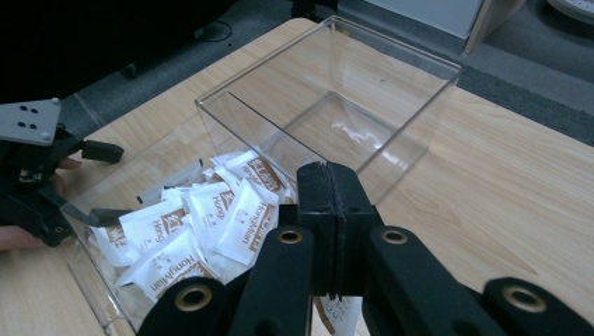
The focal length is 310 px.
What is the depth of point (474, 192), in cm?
31.9
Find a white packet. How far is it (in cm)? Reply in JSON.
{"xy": [250, 219], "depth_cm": 25.2}
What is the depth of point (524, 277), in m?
0.27
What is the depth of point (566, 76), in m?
1.22
